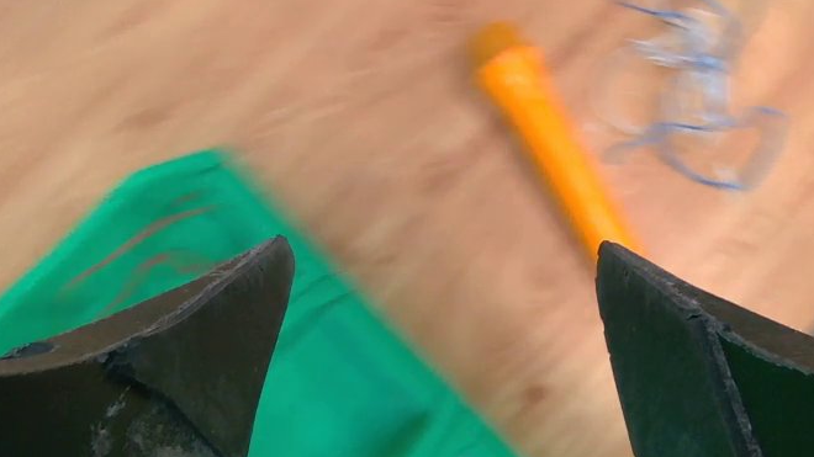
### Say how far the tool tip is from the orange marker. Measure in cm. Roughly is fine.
24 cm

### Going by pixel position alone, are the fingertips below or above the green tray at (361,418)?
above

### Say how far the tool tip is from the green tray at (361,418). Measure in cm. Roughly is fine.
26 cm

